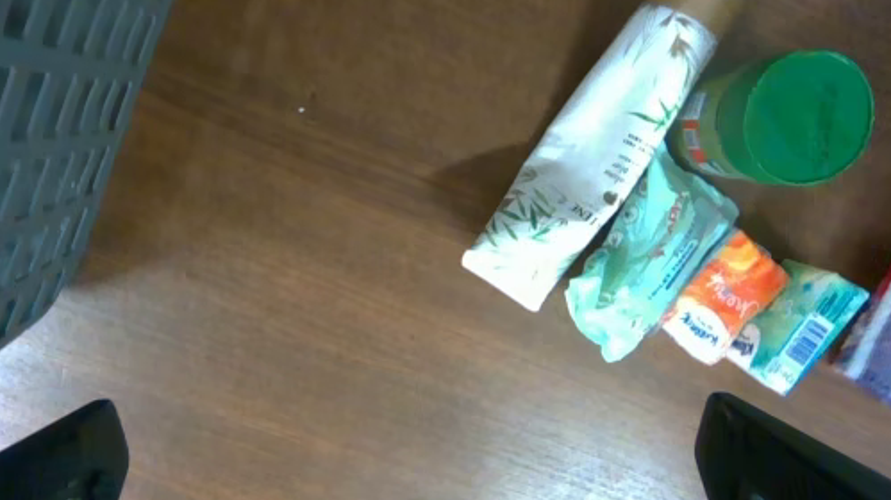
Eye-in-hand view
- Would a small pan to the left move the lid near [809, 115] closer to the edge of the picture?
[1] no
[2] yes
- [2]
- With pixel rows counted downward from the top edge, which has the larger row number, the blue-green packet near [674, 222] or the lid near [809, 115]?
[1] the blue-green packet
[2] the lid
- [1]
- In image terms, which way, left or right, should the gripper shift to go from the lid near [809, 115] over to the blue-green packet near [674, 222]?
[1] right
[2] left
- [2]
